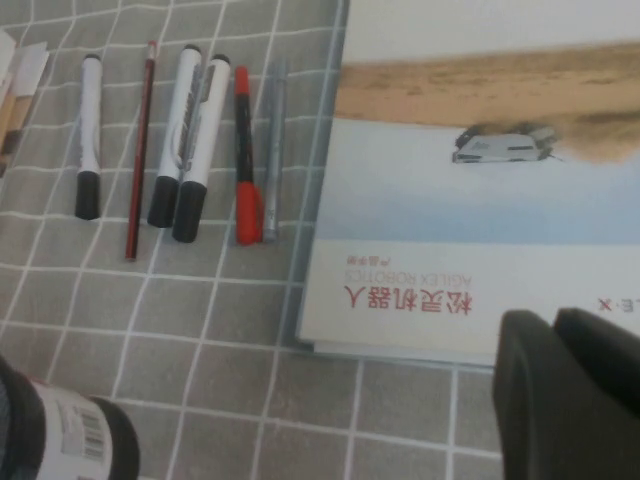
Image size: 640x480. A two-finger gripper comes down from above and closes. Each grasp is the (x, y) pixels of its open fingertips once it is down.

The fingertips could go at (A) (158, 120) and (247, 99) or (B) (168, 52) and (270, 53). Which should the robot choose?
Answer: A

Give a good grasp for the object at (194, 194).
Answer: [[141, 154], [245, 146]]

